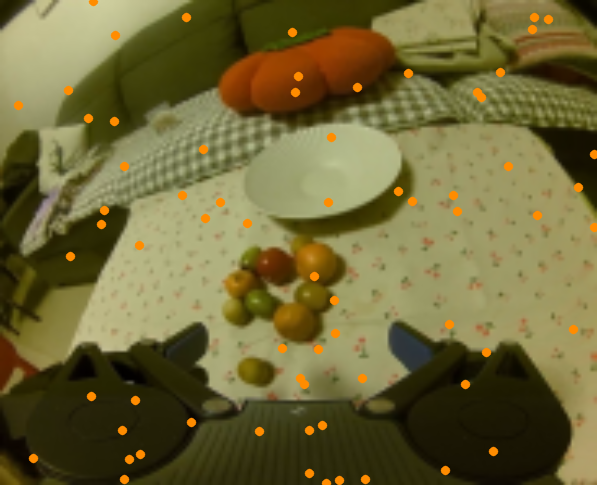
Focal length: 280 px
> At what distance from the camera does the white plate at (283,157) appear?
About 40.9 centimeters.
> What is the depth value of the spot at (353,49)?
The depth is 36.3 centimeters.
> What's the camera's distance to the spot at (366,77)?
It's about 38.4 centimeters away.
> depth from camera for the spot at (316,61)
Around 37.5 centimeters.
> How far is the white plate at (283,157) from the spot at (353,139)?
Close to 11.0 centimeters.
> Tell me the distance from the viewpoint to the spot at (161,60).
About 77.8 centimeters from the camera.
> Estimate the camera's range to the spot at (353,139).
Its depth is about 38.6 centimeters.
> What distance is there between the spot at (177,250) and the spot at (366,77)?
About 41.7 centimeters, straight-line.
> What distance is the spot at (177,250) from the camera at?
About 40.2 centimeters.
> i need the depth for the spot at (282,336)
24.8 centimeters or so.
